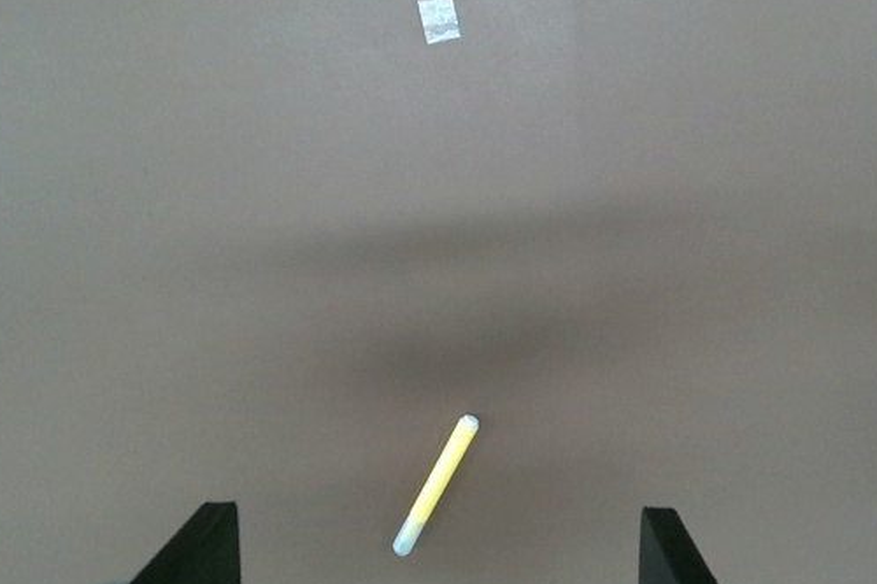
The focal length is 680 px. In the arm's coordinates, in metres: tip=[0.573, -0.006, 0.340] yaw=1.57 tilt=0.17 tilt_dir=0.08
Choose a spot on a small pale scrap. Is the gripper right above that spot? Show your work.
Small pale scrap: pixel (437, 9)
Going straight down, the gripper lands at: (463, 228)
Error right in the image ≈ -0.014 m
Error up in the image ≈ 0.153 m
Image right, in the arm's axes = (cos(yaw), sin(yaw)) = (cos(1.57), sin(1.57)) = (0.001, 1.000)
Image up, in the arm's axes = (-sin(yaw), cos(yaw)) = (-1.000, 0.001)
Move = error right × image right + error up × image up = -0.014 × (0.001, 1.000) + 0.153 × (-1.000, 0.001) = (-0.153, -0.014) m
Target = tip + move = (0.573, -0.006) + (-0.153, -0.014) = (0.420, -0.020) m
Distance to move = √((-0.153)² + (-0.014)²) = 0.154 m
Lined up (within 0.02 m)? 0.154 ≥ 0.02, so no
